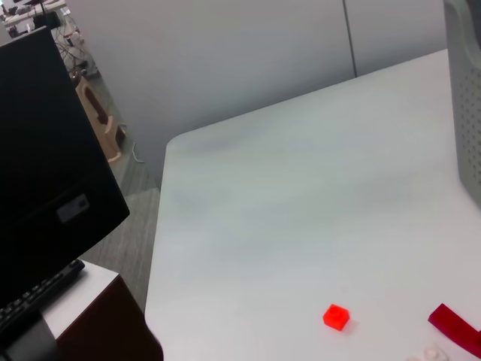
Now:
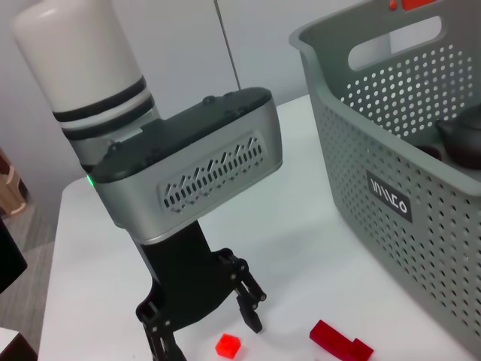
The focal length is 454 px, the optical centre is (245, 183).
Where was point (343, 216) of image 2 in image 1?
[468, 193]
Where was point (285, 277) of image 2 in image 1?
[398, 253]
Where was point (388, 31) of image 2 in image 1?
out of view
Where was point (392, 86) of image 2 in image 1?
out of view
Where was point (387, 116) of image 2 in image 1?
out of view
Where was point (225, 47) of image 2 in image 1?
[339, 1]
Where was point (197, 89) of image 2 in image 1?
[304, 46]
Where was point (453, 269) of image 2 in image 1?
out of view
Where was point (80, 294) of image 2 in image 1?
[184, 246]
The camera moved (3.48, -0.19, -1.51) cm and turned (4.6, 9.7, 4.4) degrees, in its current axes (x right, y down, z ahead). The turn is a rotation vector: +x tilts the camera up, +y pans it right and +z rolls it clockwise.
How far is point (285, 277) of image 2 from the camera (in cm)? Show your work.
Same point in image 1: (398, 253)
Lens distortion: small
Without the rotation = (398, 253) rotated by (-4.6, -9.7, -4.4) degrees = (324, 278)
Disparity in x = 324 - 285 = 39 px
Pixels from centre = 324 - 245 = 79 px
Depth = (focal length * move right - pixels from centre * move ahead) / disparity = (454 * 3.48 - 79 * (-1.51)) / 39 = (1579.92 - (-119.29)) / 39 = 1699.21 / 39 = 43.6 cm
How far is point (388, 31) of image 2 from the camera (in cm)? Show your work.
Same point in image 1: out of view, so can't triangulate
Depth by eye: about 47.0 cm
